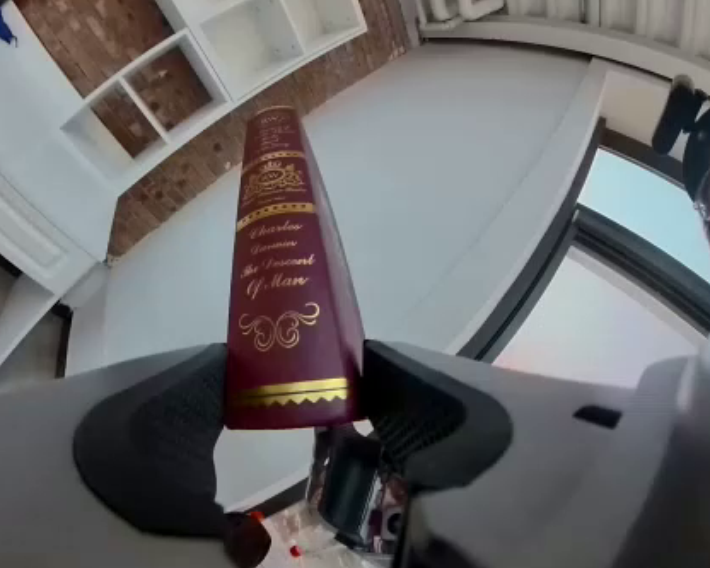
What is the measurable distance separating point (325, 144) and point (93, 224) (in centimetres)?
83.5

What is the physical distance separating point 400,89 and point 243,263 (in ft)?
4.15

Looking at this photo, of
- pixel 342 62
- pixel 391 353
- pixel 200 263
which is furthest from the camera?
pixel 342 62

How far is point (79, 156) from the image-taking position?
39.2 centimetres

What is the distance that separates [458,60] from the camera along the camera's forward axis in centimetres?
101.1

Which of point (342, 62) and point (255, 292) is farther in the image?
point (342, 62)

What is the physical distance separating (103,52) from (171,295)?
2.968 feet

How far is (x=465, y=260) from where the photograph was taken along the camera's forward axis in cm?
58.6

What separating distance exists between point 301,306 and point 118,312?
3.500 feet

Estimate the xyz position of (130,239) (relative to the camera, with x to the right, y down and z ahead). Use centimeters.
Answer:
(-97.7, -14.9, 86.2)

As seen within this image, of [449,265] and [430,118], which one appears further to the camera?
[430,118]

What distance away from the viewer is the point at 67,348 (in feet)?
2.31

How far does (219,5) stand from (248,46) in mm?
297

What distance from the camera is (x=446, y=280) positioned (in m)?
0.58

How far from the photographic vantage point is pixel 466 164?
0.70 metres

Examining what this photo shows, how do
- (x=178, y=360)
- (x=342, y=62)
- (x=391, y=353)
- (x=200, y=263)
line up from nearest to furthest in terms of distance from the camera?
(x=178, y=360) < (x=391, y=353) < (x=200, y=263) < (x=342, y=62)

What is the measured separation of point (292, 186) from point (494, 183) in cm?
71.8

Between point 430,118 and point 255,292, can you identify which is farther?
point 430,118

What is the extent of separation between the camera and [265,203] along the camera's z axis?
0.334ft

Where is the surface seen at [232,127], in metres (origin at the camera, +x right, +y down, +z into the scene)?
(-0.498, -0.651, 0.863)

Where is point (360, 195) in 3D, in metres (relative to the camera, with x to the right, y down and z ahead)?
(0.024, -0.259, 0.739)

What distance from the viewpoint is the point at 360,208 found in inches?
28.30

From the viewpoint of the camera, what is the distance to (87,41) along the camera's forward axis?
1.000 ft
